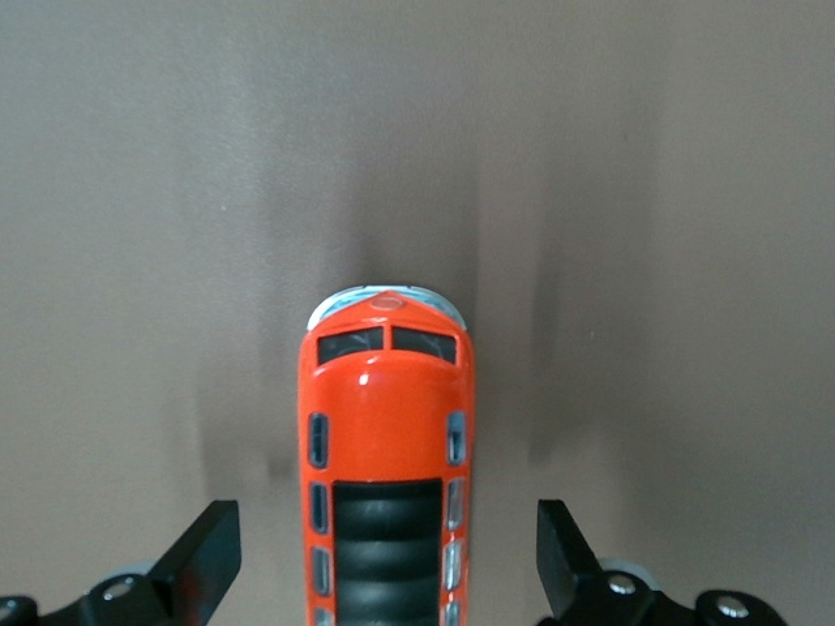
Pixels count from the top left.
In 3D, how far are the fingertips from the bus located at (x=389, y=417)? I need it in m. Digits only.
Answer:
0.058
